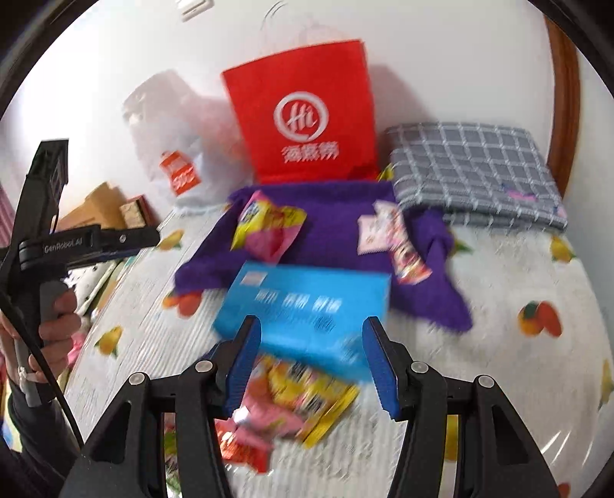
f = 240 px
**the depth at the spot at [204, 277]? I need it in centimetres.**
30.4 centimetres

**From where the camera sits, does the spot at [288, 332] lie nearer than the spot at [242, 206]?**
Yes

**Of the spot at [395, 330] and the spot at [454, 152], which one is farther from the camera?**
The spot at [454, 152]

**Report the depth value at the spot at [327, 286]. I need it in centimetres.**
20.9 centimetres

**Looking at this photo, what's the depth of the spot at [231, 447]? I need it in centimetres.**
14.8 centimetres

